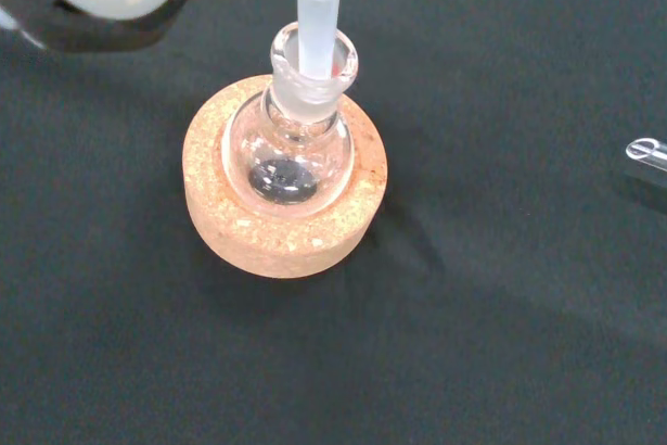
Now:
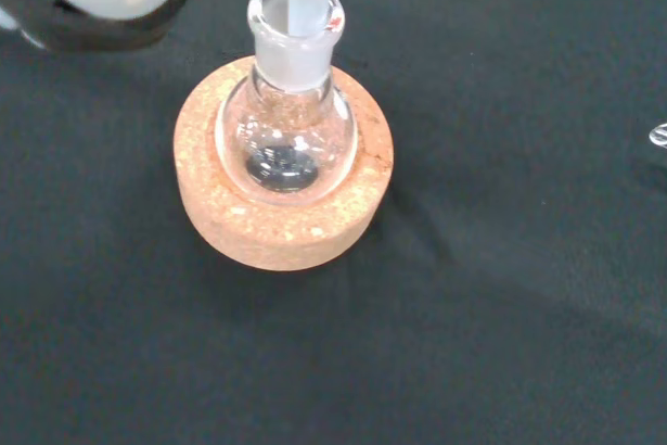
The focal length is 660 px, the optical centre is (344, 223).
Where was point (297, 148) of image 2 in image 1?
[296, 161]
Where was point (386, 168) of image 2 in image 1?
[381, 182]
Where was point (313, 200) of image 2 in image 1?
[314, 212]
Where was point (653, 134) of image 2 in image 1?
[629, 148]
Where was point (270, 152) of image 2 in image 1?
[273, 169]
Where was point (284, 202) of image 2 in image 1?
[286, 214]
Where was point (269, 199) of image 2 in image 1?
[272, 211]
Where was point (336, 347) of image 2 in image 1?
[335, 350]
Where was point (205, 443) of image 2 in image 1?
[213, 440]
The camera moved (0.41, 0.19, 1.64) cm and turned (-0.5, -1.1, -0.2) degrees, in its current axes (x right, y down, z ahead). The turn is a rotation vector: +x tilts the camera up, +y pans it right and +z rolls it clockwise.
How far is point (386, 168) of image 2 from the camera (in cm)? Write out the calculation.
Match in image 1: (381, 182)
Lens distortion: small
Without the rotation = (381, 182) rotated by (0.5, 1.1, 0.2) degrees = (394, 176)
Parallax in x = 394 - 386 = 8 px, too small to triangulate
Estimated depth ≈ 24.2 cm
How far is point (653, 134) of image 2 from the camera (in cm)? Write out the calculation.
Match in image 1: (629, 148)
Lens distortion: small
Without the rotation = (629, 148) rotated by (0.5, 1.1, 0.2) degrees = (645, 143)
Parallax in y = 143 - 134 = 9 px, too small to triangulate
Estimated depth ≈ 29.5 cm
